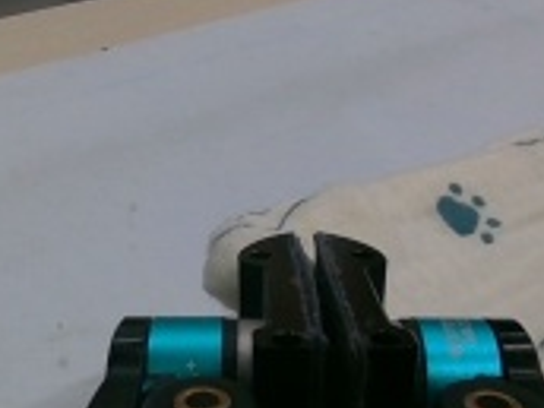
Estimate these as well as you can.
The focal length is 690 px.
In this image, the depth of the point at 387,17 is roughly 13.6 in.
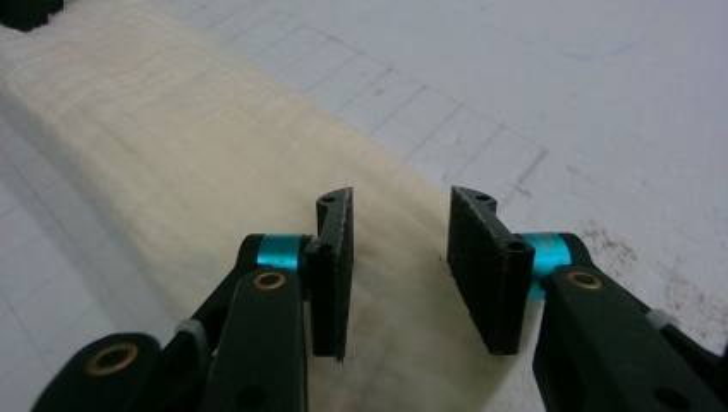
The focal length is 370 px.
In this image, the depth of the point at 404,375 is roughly 4.1 in.
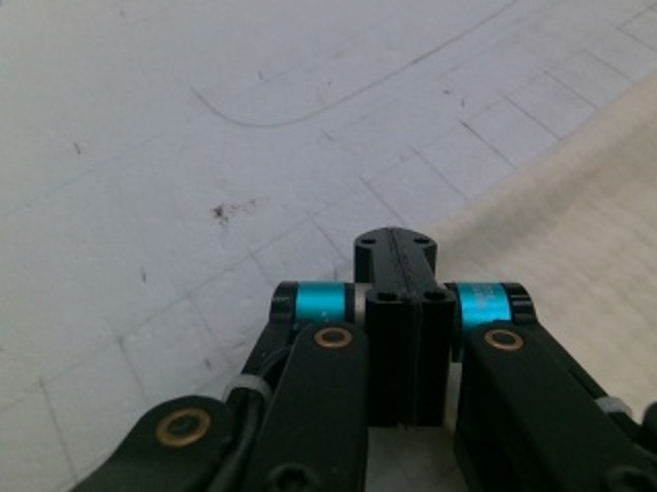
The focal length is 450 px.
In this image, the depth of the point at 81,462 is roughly 4.0 in.
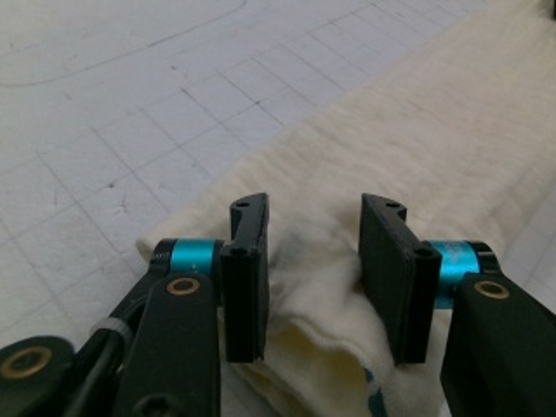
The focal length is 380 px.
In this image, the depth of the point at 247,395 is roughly 3.2 in.
